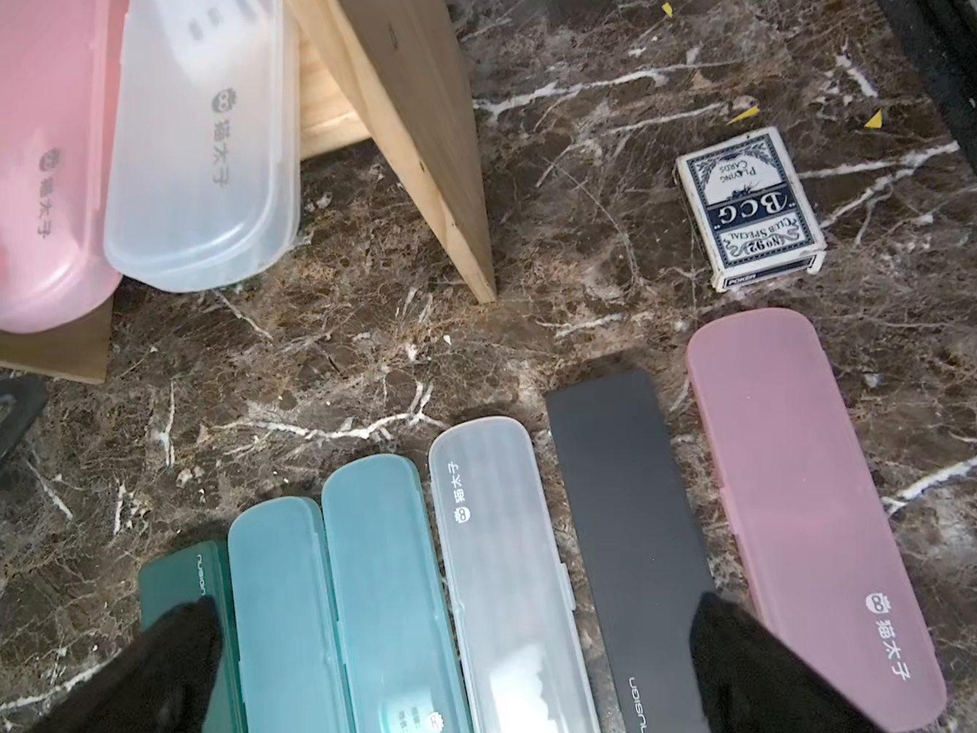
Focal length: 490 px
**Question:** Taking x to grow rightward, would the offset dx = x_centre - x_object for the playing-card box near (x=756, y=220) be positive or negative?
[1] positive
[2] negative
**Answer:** 2

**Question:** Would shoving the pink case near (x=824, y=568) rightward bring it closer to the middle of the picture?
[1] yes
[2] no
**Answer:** 2

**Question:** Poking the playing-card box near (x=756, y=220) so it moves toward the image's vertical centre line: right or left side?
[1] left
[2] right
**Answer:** 2

